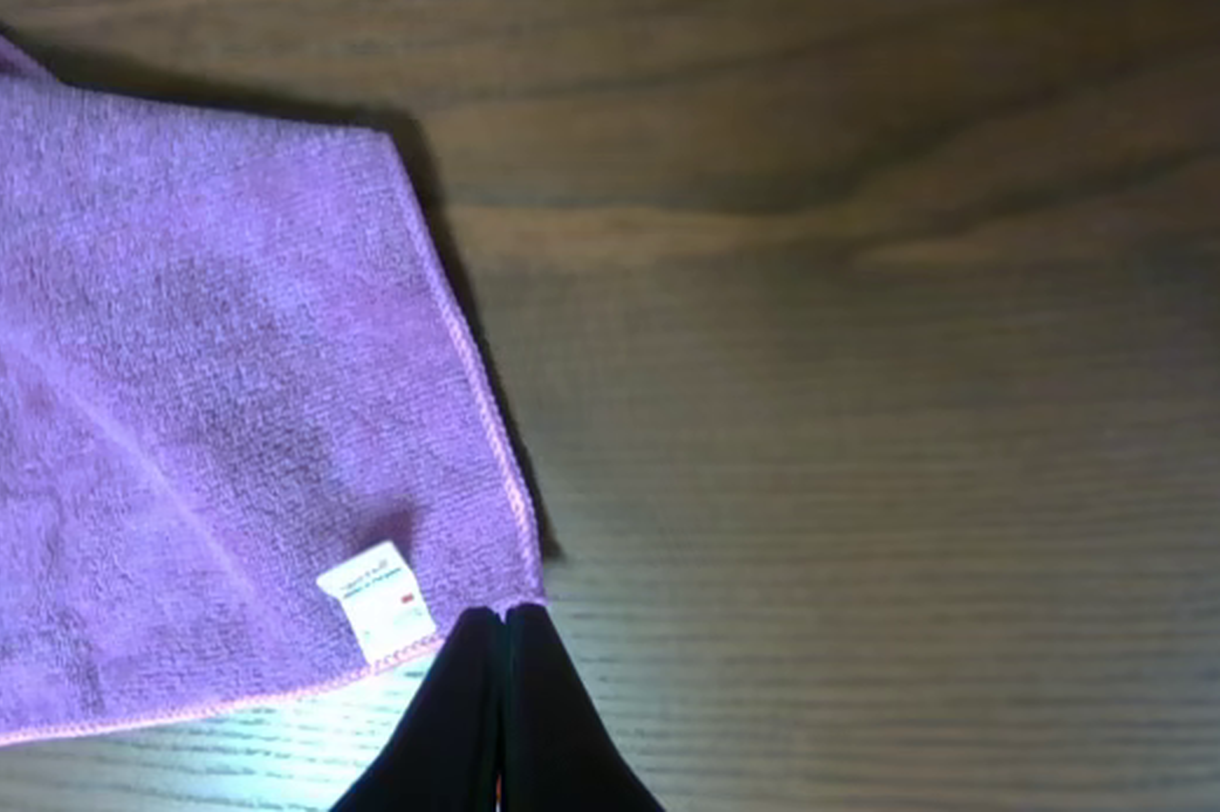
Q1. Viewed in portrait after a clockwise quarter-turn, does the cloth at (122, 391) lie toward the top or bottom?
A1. top

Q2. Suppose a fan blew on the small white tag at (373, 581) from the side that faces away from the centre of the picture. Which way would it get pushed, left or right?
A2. right

